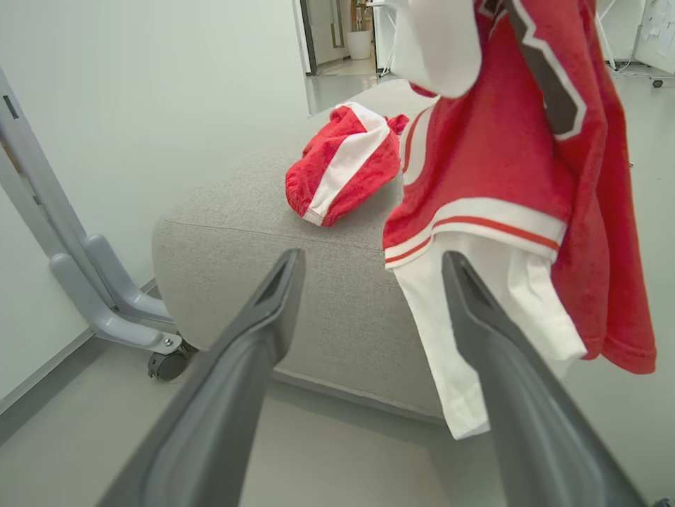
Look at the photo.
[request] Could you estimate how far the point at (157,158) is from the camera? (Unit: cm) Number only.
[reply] 78.3
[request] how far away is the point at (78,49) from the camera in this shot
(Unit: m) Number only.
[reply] 0.607
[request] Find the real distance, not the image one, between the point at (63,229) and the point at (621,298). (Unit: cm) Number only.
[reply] 79.0
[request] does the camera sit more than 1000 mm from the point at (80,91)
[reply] no
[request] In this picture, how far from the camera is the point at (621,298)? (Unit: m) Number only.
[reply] 0.175
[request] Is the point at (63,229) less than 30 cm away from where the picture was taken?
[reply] no
